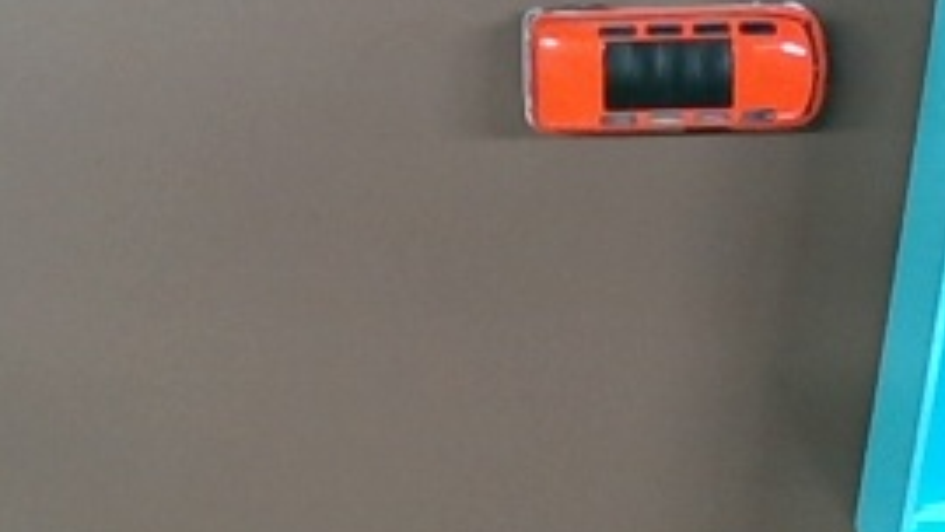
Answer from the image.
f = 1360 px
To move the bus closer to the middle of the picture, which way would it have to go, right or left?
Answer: left
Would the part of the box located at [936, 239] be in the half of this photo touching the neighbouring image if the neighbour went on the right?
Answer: yes
